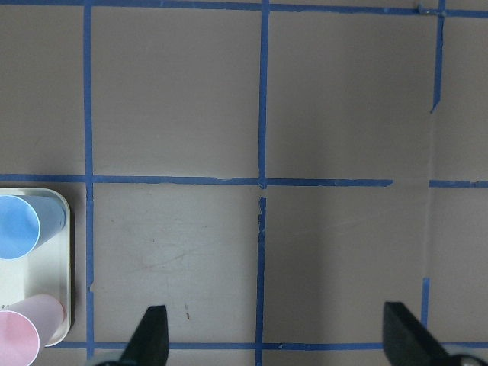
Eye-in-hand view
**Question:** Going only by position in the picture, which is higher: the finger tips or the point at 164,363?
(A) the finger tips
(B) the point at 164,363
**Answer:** A

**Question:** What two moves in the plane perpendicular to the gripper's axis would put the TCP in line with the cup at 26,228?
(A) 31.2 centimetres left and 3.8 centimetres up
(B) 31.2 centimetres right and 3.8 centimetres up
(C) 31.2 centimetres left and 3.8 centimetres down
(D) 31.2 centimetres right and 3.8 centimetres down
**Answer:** C

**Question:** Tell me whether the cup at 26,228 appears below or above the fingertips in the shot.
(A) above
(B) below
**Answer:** A

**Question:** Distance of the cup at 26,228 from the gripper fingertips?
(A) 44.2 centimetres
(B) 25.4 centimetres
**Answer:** A

